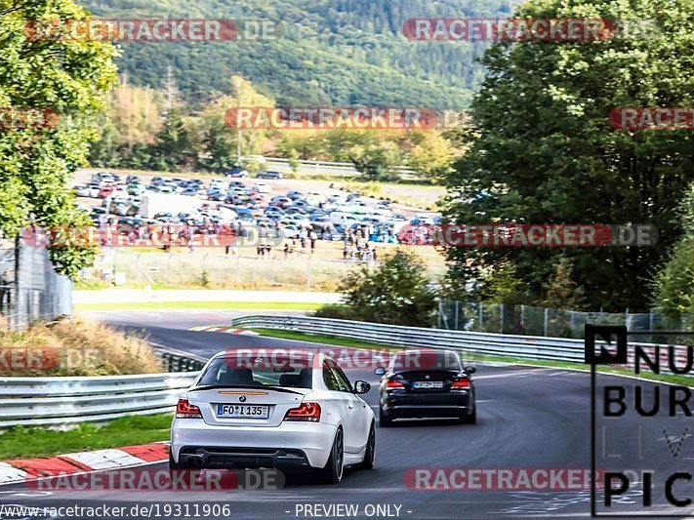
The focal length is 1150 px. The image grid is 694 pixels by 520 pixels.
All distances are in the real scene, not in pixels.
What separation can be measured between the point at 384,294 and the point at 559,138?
37.9 feet

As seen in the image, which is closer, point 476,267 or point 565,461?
point 565,461

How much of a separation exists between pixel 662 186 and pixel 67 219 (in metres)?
30.8

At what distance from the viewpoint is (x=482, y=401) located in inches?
991

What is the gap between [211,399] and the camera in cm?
1185

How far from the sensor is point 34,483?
12.6m

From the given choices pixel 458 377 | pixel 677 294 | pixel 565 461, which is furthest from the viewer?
pixel 677 294

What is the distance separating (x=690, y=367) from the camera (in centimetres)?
897

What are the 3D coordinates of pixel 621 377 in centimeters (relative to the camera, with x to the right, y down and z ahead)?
(749, 320, 3144)

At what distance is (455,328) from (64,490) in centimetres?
3519

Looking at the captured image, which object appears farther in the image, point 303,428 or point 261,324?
point 261,324

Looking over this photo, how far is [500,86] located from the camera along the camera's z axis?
49273 mm

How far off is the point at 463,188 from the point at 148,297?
27.0 metres

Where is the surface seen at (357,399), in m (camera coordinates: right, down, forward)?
(0.13, 1.66, 13.69)

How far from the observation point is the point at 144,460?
15.2 m

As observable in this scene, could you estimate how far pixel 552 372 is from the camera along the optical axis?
35.4 metres

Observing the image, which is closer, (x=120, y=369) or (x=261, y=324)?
(x=120, y=369)

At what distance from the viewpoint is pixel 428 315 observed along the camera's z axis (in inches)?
1971

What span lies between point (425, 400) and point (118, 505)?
9421mm

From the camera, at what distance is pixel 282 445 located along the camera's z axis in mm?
11688

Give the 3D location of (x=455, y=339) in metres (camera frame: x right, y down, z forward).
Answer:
(4.08, 2.98, 43.40)

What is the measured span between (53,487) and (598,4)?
127ft

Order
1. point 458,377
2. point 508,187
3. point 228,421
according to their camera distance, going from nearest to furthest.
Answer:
point 228,421 < point 458,377 < point 508,187
